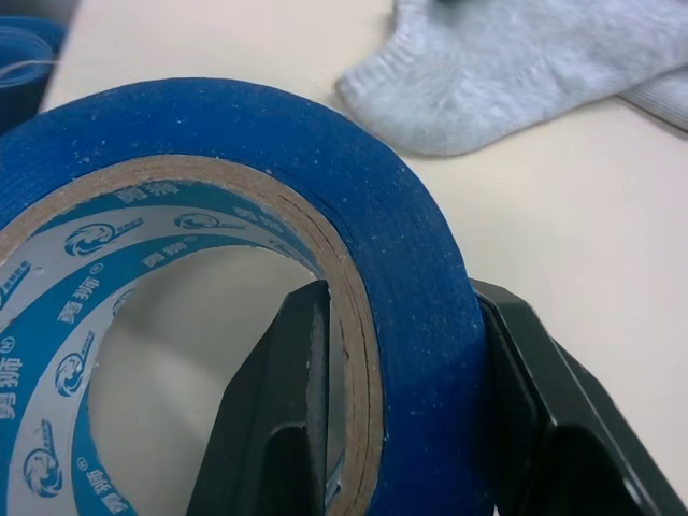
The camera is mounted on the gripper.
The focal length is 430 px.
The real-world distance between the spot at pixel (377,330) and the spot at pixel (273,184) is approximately 3.6 centimetres.
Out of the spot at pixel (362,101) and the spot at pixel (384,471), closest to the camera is the spot at pixel (384,471).
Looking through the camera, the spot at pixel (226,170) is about 8.7 centimetres away.
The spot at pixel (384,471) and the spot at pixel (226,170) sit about 6.4 centimetres from each other.
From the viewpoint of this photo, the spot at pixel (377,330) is 7.4 centimetres away.
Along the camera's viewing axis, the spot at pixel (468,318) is 7.3 centimetres out.
